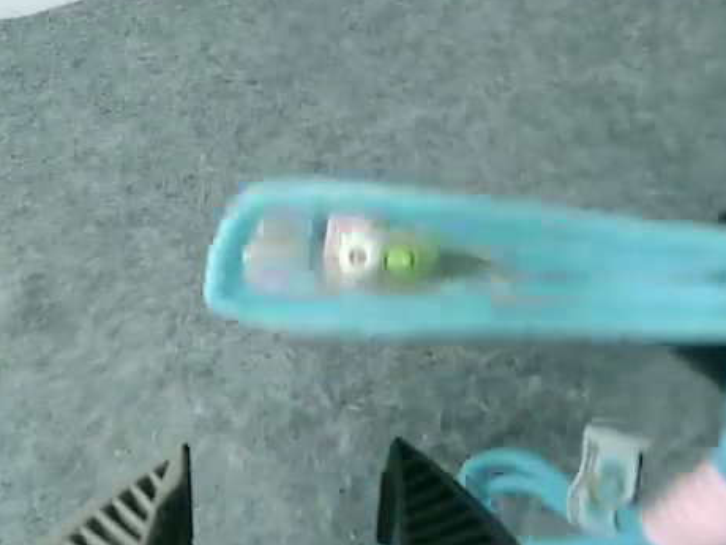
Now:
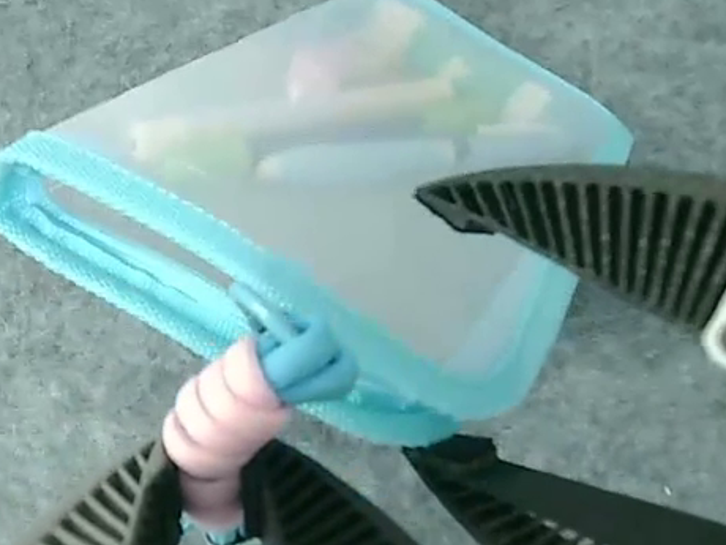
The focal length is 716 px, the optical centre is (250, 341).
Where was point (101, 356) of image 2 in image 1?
[248, 387]
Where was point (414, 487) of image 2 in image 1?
out of view
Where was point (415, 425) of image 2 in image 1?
moved
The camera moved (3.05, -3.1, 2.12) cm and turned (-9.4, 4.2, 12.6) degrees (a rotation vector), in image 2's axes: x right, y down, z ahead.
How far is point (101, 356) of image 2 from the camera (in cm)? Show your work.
In image 1: (248, 387)
Lens distortion: small
With the camera's turn undone = (248, 387) rotated by (9.4, -4.2, -12.6) degrees = (193, 275)
Shift in x = 193 − 101 = 92 px
Pixels from centre = 193 − 250 = -57 px
Depth = (focal length × move right − pixels from centre × move ahead) ÷ shift = (716 × 3.05 − (-57) × 2.12) ÷ 92 = (2183.8 − (-120.84)) ÷ 92 = 2304.64 ÷ 92 = 25.1 cm
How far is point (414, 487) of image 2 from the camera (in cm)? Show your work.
In image 1: out of view, so can't triangulate
Estimated depth ≈ 24.5 cm
